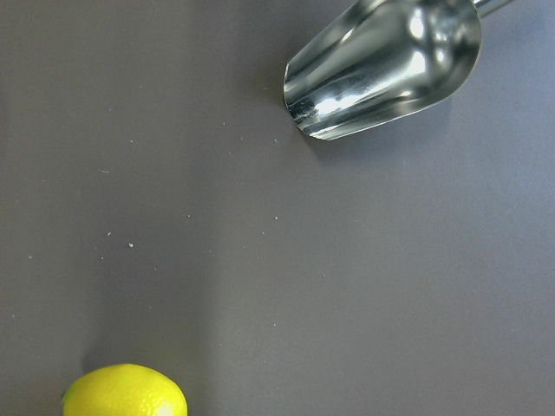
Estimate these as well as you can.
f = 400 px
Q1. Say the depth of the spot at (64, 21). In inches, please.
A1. roughly 12.6 in

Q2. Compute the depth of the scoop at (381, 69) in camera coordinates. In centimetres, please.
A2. roughly 30.7 cm

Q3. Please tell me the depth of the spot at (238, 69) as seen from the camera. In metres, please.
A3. roughly 0.325 m

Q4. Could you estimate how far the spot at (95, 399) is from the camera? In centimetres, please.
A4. roughly 28.0 cm

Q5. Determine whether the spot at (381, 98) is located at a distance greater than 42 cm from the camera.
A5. no

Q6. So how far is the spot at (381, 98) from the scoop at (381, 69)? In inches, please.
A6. roughly 0.8 in

